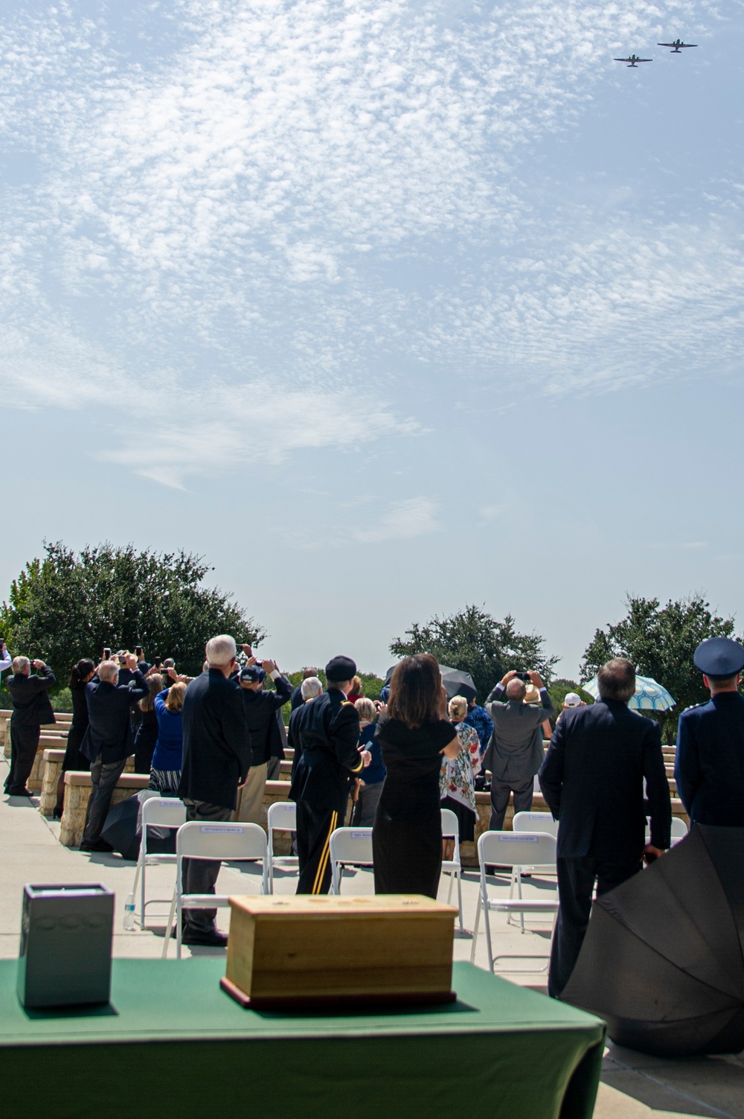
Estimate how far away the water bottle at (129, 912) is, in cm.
734.4
